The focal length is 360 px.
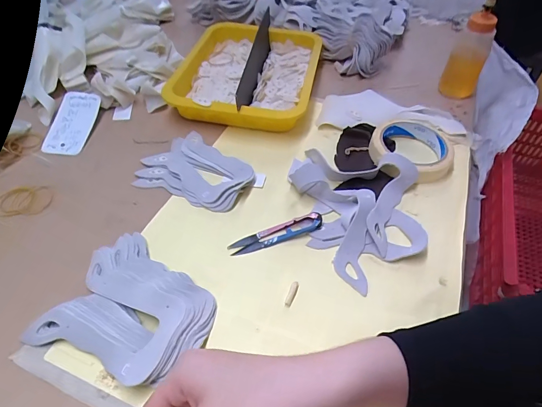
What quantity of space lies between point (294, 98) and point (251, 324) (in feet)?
1.06

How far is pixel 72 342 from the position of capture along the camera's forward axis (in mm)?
301

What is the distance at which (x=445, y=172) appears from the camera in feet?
1.39

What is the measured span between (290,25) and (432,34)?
285 millimetres

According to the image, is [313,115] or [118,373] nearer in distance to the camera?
[118,373]

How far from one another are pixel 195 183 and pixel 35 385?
0.23 meters

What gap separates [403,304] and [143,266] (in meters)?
0.24

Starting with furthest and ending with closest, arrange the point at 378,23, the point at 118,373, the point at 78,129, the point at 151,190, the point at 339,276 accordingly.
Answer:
the point at 378,23 > the point at 78,129 > the point at 151,190 > the point at 339,276 > the point at 118,373

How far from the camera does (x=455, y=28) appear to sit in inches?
26.99

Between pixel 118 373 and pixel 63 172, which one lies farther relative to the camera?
pixel 63 172

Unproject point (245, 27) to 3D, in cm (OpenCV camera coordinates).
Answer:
(-4.3, -30.2, 61.6)

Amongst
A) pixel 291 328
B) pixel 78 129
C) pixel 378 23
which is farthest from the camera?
pixel 378 23

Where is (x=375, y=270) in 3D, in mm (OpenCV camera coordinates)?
(103, 66, 354)

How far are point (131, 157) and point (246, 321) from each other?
263mm

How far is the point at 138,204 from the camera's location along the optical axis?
0.41m

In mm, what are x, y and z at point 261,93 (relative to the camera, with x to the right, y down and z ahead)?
(-14, -159, 520)

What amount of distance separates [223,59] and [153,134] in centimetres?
19.1

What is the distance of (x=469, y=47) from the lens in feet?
1.63

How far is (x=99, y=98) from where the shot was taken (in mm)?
503

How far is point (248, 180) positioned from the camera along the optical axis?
41.5cm

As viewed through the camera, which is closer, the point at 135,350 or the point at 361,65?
the point at 135,350

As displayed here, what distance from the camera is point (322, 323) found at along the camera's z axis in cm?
31.9

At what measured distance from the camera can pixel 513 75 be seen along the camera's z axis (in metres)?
0.74
